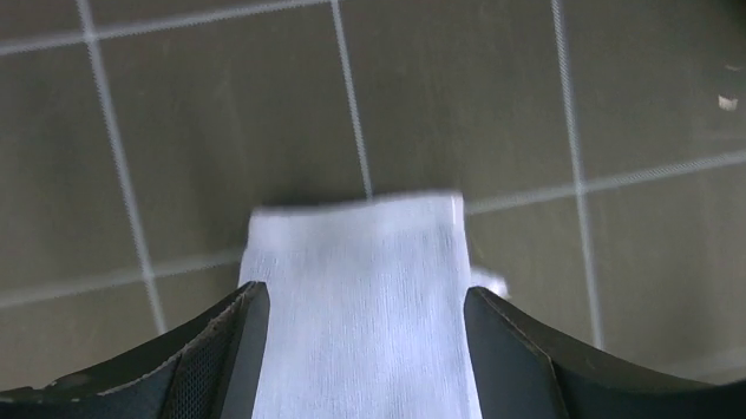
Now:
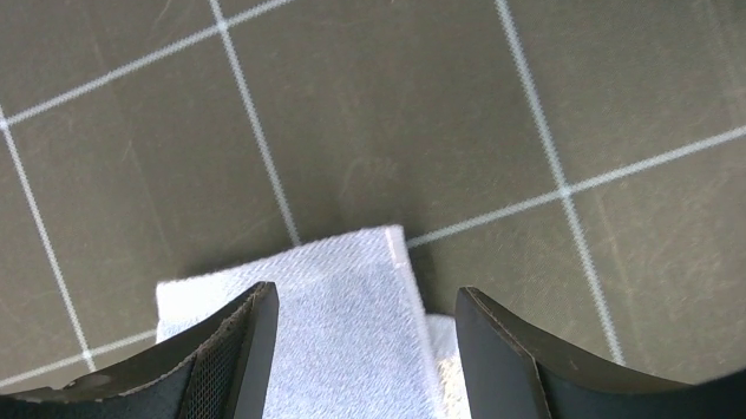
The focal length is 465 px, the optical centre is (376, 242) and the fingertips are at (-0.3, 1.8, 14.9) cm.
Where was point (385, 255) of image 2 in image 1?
[446, 219]
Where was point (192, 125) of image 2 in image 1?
[291, 78]
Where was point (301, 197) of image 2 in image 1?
[380, 159]
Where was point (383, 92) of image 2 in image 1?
[461, 86]
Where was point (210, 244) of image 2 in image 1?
[292, 183]
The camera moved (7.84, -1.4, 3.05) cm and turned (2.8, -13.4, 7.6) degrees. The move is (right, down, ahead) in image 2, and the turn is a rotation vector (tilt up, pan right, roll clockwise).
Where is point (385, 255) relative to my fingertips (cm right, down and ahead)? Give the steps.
Same point in image 1: (446, 219)
Lens distortion: small
Without the rotation = (446, 219) rotated by (-2.8, 13.4, -7.6) degrees = (560, 224)
Shift in x = 560 - 385 = 175 px
Pixels from centre = 560 - 376 = 184 px
Depth = (focal length * move right - pixels from centre * move ahead) / shift = (465 * 7.84 - 184 * 3.05) / 175 = (3645.6 - 561.2) / 175 = 3084.4 / 175 = 17.6 cm
Right of the camera = (x - centre x) * depth / focal length = (385 - 376) * 17.6 / 465 = 0.3 cm
Down from the camera = (y - centre y) * depth / focal length = (255 - 242) * 17.6 / 465 = 0.5 cm
From the fingertips = (right, down, depth) - fingertips = (0.3, 0.5, 17.6) - (-0.3, 1.8, 14.9) = (0.6, -1.3, 2.7) cm
If I closed now, would that point be between the fingertips? no
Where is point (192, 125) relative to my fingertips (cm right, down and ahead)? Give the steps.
Same point in image 1: (291, 78)
Lens distortion: small
Without the rotation = (291, 78) rotated by (-2.8, 13.4, -7.6) degrees = (382, 111)
Shift in x = 382 - 192 = 190 px
Pixels from centre = 382 - 376 = 6 px
Depth = (focal length * move right - pixels from centre * move ahead) / shift = (465 * 7.84 - 6 * 3.05) / 190 = (3645.6 - 18.3) / 190 = 3627.3 / 190 = 19.1 cm
Right of the camera = (x - centre x) * depth / focal length = (192 - 376) * 19.1 / 465 = -7.6 cm
Down from the camera = (y - centre y) * depth / focal length = (125 - 242) * 19.1 / 465 = -4.8 cm
From the fingertips = (right, down, depth) - fingertips = (-7.6, -4.8, 19.1) - (-0.3, 1.8, 14.9) = (-7.3, -6.6, 4.2) cm
If I closed now, would that point be between the fingertips? no
